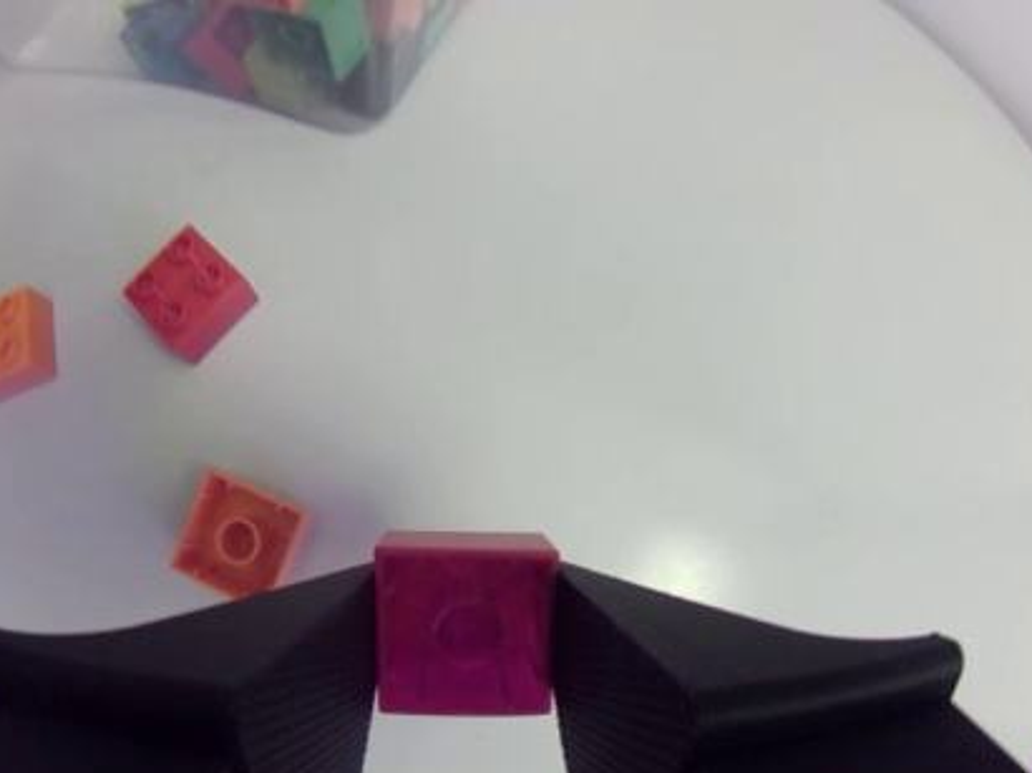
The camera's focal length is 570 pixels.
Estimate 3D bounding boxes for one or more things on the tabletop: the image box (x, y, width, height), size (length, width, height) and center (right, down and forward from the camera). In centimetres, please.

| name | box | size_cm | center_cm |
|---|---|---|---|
| red toy brick | [126, 227, 131, 136] | [3.4, 3.0, 2.2] | [-10.2, -3.0, 16.0] |

